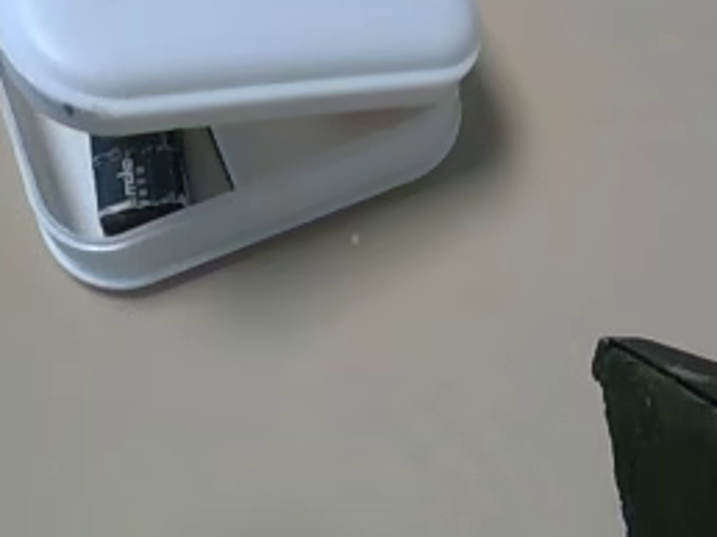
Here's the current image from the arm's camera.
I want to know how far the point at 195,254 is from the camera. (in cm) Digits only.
21.3
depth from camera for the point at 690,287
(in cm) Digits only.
21.1
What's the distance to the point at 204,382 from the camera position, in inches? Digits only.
8.1
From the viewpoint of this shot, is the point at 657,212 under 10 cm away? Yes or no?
No
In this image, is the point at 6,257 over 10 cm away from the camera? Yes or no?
Yes
